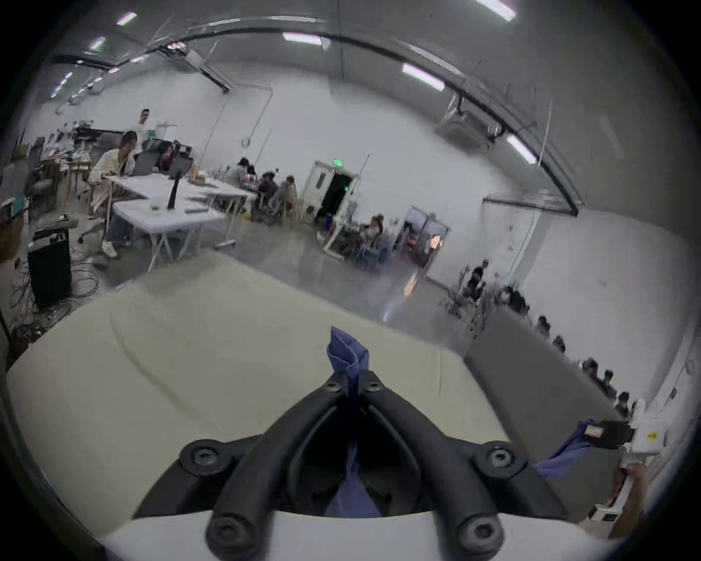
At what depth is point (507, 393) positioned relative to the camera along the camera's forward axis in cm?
86.3

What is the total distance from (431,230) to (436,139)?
3307 millimetres

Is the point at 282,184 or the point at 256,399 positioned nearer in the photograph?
the point at 256,399

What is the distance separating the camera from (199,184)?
1.652m

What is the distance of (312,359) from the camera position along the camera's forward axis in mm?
789

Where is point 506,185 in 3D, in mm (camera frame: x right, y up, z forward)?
(6040, 3726, 6052)

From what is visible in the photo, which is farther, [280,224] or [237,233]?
[280,224]

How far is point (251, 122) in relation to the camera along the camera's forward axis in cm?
539.5

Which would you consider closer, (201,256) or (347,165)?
(201,256)

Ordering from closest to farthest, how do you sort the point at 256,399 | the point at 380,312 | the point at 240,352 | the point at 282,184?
the point at 256,399, the point at 240,352, the point at 380,312, the point at 282,184

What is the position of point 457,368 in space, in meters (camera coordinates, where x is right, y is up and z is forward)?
(0.723, -0.594, 1.211)

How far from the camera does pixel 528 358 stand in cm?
84.6

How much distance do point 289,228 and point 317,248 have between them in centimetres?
116.2

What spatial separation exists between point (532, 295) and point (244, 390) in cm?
833.9

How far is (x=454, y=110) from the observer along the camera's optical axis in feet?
8.301

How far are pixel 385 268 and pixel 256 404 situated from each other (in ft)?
17.967

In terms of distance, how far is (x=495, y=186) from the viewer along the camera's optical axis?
6115 mm

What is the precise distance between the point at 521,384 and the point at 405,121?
767.0cm

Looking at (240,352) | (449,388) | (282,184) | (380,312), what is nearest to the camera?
(240,352)

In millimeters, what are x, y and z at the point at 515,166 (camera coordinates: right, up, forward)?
(5702, 3960, 4970)

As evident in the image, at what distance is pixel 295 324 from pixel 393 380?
526 millimetres

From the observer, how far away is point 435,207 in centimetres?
652.7

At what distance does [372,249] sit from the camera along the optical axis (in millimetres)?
4541
